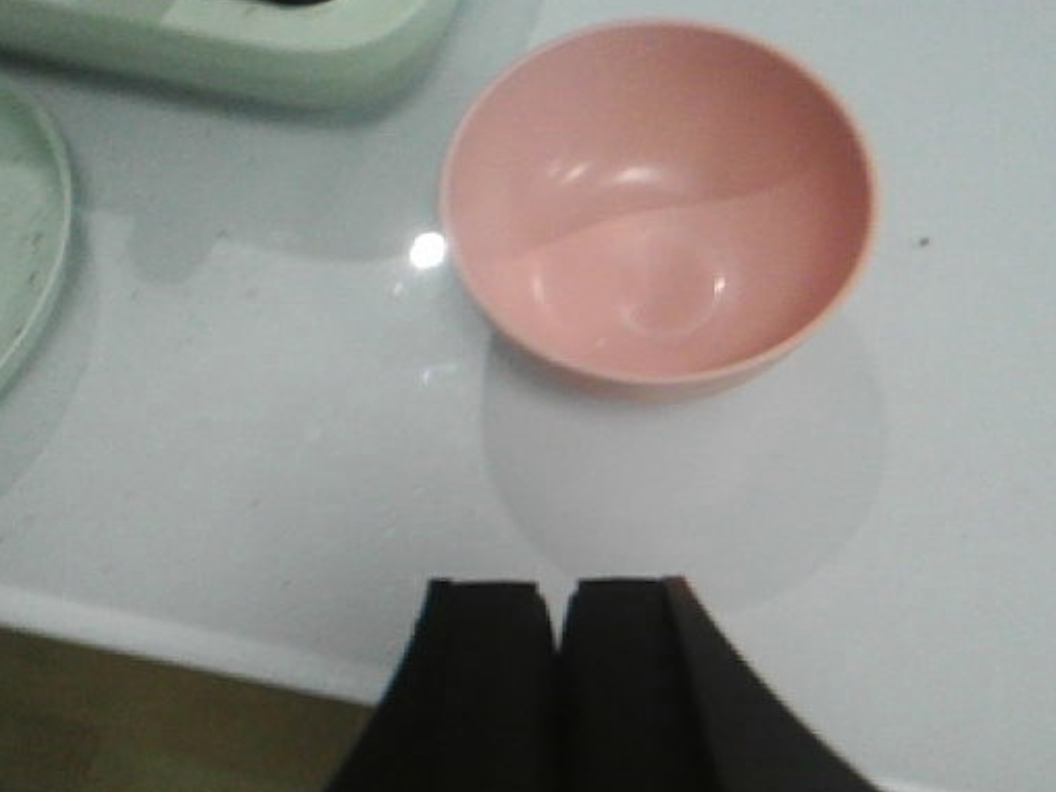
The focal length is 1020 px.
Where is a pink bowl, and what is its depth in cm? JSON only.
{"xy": [659, 205], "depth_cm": 37.0}
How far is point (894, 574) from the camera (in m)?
0.324
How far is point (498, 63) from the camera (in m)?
0.420
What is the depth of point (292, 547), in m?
0.331
